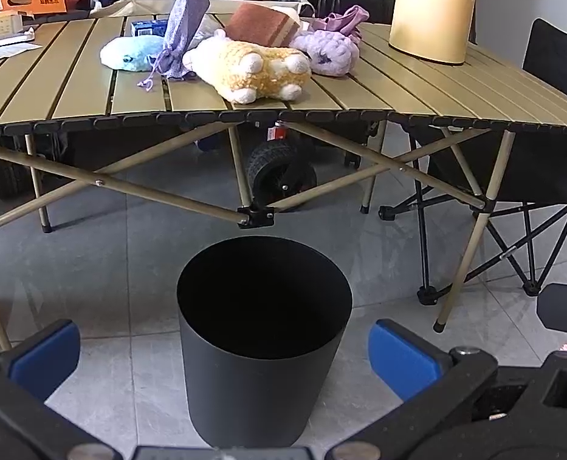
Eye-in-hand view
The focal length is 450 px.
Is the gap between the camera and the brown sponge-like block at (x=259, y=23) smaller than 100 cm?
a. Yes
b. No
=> a
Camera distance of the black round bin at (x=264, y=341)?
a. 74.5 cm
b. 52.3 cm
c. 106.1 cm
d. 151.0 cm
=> a
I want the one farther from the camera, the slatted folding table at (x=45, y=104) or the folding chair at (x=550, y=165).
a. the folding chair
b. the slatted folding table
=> a
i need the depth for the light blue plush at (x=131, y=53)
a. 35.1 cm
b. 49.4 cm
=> b
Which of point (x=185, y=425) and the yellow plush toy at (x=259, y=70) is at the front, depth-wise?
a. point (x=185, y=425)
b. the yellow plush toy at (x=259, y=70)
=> b
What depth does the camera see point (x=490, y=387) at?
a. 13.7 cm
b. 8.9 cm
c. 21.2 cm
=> b
